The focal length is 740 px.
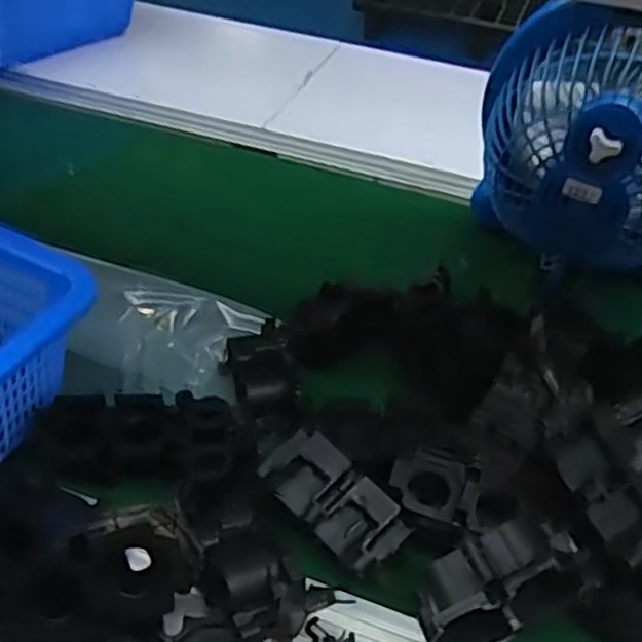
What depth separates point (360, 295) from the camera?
0.630 meters

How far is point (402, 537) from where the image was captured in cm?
46.4

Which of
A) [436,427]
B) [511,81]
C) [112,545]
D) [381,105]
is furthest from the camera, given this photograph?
[381,105]

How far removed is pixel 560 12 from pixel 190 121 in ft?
1.314

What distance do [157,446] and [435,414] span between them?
0.197 meters

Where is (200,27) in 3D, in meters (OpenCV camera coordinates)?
(-0.177, -0.420, 1.147)

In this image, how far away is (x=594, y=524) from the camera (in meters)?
0.427

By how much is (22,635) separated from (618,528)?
0.347m

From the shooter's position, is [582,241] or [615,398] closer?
[615,398]

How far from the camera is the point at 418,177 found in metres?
0.887

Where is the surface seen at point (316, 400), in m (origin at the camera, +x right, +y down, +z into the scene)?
(-0.003, 0.060, 0.550)

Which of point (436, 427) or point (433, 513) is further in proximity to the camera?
point (436, 427)

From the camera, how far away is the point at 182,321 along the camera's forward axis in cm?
63.9

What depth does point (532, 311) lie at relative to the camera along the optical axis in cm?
53.1

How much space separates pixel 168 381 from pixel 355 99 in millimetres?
557

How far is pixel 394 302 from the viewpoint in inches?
26.25

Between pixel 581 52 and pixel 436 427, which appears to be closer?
pixel 436 427

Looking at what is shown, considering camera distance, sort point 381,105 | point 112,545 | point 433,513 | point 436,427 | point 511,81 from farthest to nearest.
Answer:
1. point 381,105
2. point 511,81
3. point 436,427
4. point 433,513
5. point 112,545

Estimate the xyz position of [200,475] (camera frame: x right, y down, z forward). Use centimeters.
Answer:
(-7.9, 10.1, 47.4)

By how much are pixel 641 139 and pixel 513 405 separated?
9.42 inches

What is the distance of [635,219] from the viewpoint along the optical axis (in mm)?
633

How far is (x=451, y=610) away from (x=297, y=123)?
0.714m

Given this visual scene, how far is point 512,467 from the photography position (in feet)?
1.627
